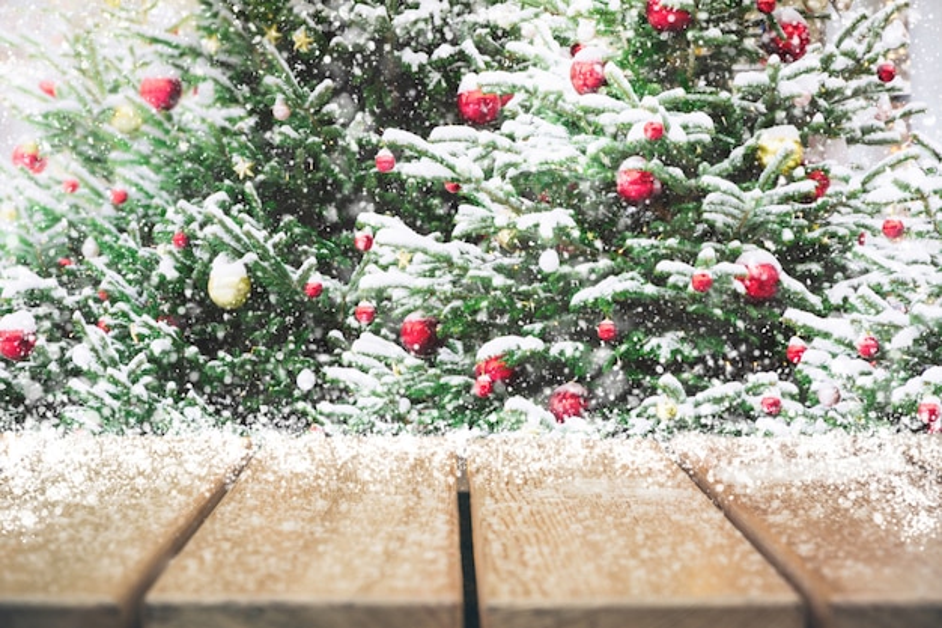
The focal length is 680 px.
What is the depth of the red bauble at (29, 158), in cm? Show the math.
Endpoints: (12, 160), (46, 160)
Physical span ≈ 12.8 cm
Span in pixels = 46 − 12 = 34 px
Distance = focal length × physical span ÷ span in pixels = 680 × 12.8 ÷ 34 = 256.0 cm
